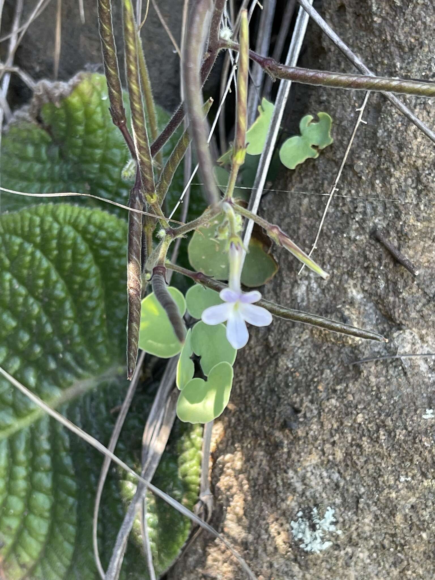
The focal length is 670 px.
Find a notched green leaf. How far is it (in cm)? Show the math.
Position in the image: (159, 326)
Endpoints: (157, 356), (169, 286)
Apparent size = √((169 − 157)² + (356 − 286)²) = 71 px
Real size ≈ 1.5 cm
Distance = focal length × real size / apparent size = 670 × 1.5 / 71 = 14.2 cm
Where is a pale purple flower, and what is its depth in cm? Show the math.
Position in the image: (237, 305)
Endpoints: (234, 243), (238, 348)
Apparent size = √((238 − 234)² + (348 − 243)²) = 105 px
Real size ≈ 1.6 cm
Distance = focal length × real size / apparent size = 670 × 1.6 / 105 = 10.2 cm
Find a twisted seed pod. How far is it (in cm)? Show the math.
Position in the image: (167, 301)
Endpoints: (154, 267), (183, 341)
Apparent size = √((183 − 154)² + (341 − 267)²) = 79 px
Real size ≈ 1.3 cm
Distance = focal length × real size / apparent size = 670 × 1.3 / 79 = 11.0 cm
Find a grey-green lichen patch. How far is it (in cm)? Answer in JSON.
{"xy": [315, 530], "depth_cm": 13.8}
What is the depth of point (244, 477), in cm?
14.7
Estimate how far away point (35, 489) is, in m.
0.15
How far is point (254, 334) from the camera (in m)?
0.15
